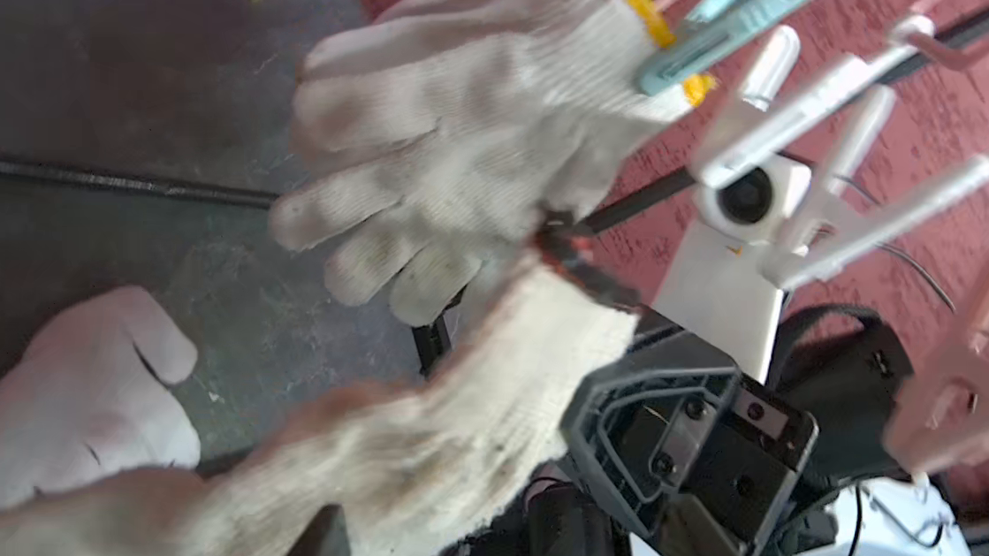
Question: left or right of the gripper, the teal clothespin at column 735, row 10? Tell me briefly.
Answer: It's right for the teal clothespin at column 735, row 10.

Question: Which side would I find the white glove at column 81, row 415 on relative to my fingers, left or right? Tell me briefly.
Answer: Left, no doubt.

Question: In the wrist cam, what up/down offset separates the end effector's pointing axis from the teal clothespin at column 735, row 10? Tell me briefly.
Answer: About 4.4 centimeters up.

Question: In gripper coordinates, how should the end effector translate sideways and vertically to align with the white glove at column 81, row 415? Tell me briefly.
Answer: You'd move 21.9 centimeters left and 14.6 centimeters down.

